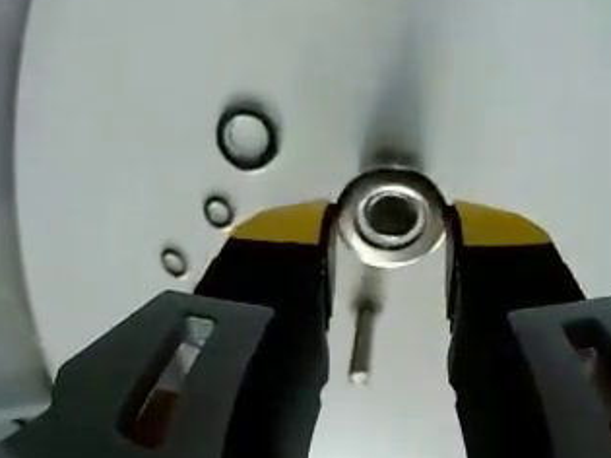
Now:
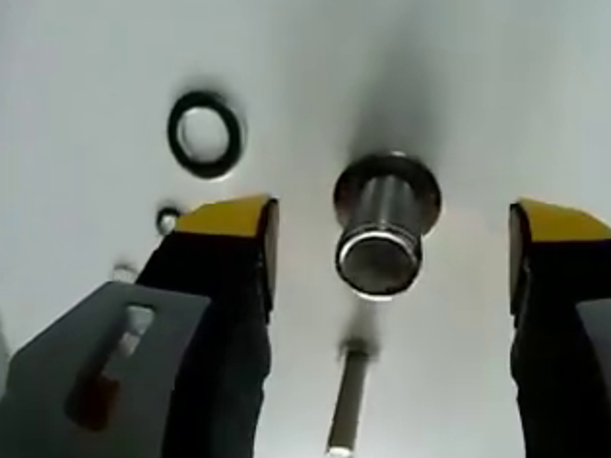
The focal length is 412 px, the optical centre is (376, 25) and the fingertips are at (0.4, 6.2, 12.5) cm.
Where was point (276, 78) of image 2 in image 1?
[304, 90]
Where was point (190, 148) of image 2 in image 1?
[236, 147]
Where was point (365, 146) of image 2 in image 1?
[378, 142]
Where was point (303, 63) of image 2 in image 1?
[327, 79]
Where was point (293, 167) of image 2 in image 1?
[322, 160]
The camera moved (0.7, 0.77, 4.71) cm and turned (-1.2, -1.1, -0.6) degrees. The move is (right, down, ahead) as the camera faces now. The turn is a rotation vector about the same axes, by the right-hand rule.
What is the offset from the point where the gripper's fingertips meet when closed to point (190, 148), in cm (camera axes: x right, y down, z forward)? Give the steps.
Same point in image 1: (236, 147)
Lens distortion: too large to triangulate
Depth by eye ≈ 15.0 cm
Right of the camera ≈ -7.5 cm
Down from the camera ≈ 5.0 cm
From the fingertips = (right, down, depth) - fingertips = (-7.5, 5.0, 15.0) - (0.4, 6.2, 12.5) = (-7.9, -1.2, 2.5) cm
Between the fingers? no
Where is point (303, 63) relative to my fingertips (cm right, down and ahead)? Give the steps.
Same point in image 1: (327, 79)
Lens distortion: small
Without the rotation = (327, 79) rotated by (1.2, 1.1, 0.6) degrees = (335, 70)
Shift in x = 335 - 303 = 32 px
Pixels from centre = 335 - 376 = -41 px
Depth = (focal length × move right - pixels from centre × move ahead) / shift = (412 × 0.7 - (-41) × 4.71) / 32 = (288.4 - (-193.11)) / 32 = 481.51 / 32 = 15.0 cm
Right of the camera = (x - centre x) × depth / focal length = (303 - 376) × 15.0 / 412 = -2.7 cm
Down from the camera = (y - centre y) × depth / focal length = (63 - 25) × 15.0 / 412 = 1.4 cm
From the fingertips = (right, down, depth) - fingertips = (-2.7, 1.4, 15.0) - (0.4, 6.2, 12.5) = (-3.1, -4.8, 2.5) cm
Between the fingers? no
